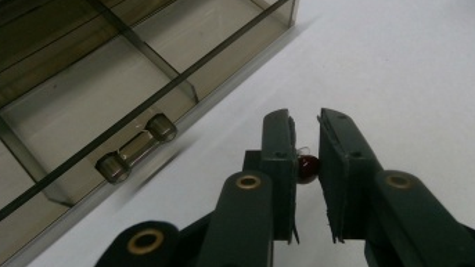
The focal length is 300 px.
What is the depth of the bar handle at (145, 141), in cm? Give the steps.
True span ≈ 3.4 cm
Edges: (103, 176), (171, 122)
Span in the image = √((171 - 103)² + (176 - 122)²) = 87 px
Distance from the camera = focal length × true span / span in the image = 300 × 3.4 / 87 = 11.7 cm
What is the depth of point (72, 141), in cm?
14.4
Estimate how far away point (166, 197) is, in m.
0.136
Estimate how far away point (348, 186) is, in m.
0.065
